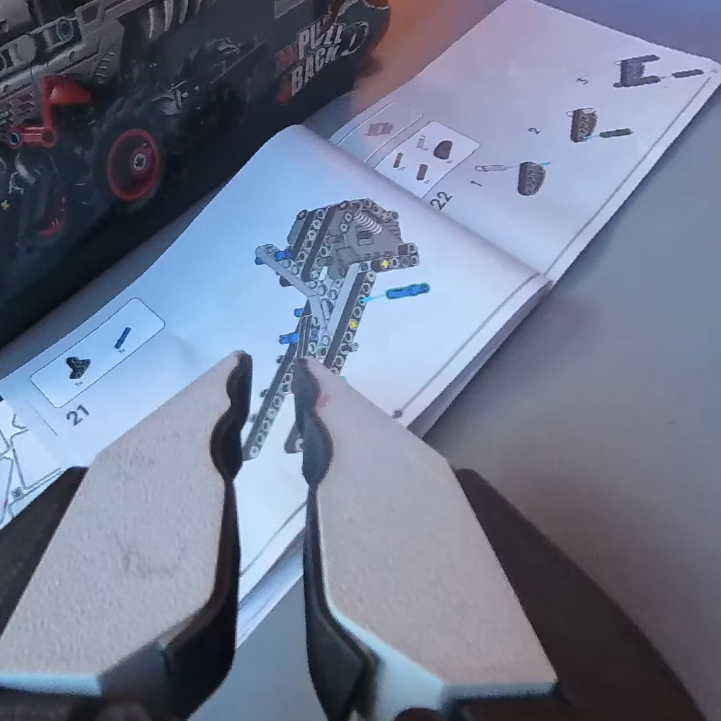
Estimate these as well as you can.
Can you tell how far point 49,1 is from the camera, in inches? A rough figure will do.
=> 6
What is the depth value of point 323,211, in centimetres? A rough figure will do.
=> 24
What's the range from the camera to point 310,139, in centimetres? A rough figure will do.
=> 26
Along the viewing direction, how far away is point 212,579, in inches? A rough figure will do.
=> 3
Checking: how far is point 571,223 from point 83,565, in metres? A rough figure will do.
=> 0.26
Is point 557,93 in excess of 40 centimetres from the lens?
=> no
